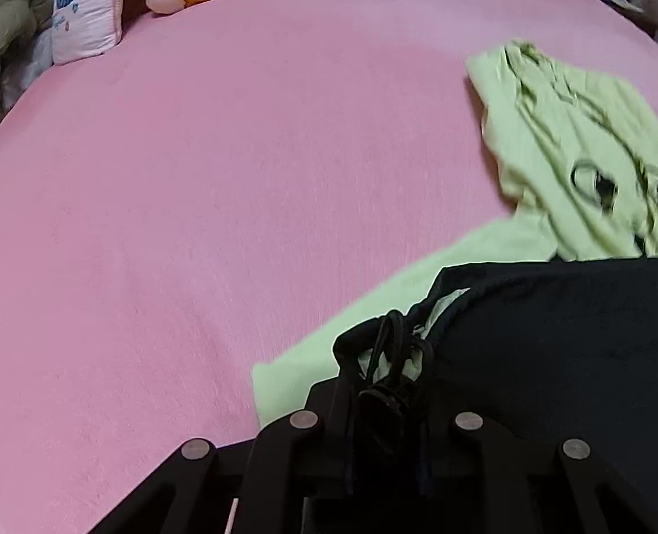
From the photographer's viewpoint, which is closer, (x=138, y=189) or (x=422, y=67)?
(x=138, y=189)

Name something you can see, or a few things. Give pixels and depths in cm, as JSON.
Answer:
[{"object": "pink bed", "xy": [209, 192], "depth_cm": 26.9}, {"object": "light green hoodie", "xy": [598, 157], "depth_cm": 21.6}]

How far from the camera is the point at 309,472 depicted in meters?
0.06

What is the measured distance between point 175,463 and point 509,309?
0.14m

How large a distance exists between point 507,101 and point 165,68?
48.2 cm

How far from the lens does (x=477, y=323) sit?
13.9cm

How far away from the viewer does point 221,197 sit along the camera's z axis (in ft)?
0.86

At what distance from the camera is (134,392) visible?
187 millimetres

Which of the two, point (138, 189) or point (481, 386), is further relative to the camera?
point (138, 189)

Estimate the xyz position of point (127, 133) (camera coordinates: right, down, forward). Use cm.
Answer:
(-24.5, -15.4, 34.8)

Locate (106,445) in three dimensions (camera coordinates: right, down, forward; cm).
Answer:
(-14.5, 11.0, 16.8)

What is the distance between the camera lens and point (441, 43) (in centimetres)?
38.8

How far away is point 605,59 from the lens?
0.38 meters

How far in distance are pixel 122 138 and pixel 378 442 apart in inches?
16.30

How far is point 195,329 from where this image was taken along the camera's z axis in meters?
0.21

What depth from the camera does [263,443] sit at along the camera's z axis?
0.220 ft

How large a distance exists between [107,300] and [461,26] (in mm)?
582

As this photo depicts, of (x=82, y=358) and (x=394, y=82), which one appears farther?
(x=394, y=82)
